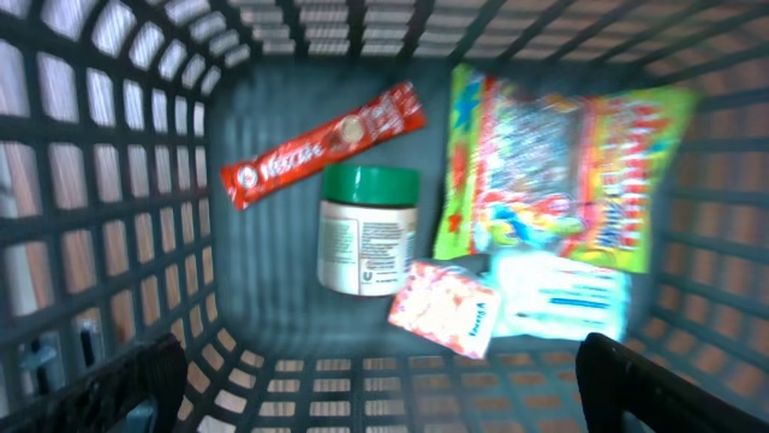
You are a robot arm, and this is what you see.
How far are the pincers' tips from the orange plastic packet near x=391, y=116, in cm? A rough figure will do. 22 centimetres
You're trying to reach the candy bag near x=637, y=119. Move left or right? right
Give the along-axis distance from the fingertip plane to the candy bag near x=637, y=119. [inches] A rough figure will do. 9 inches
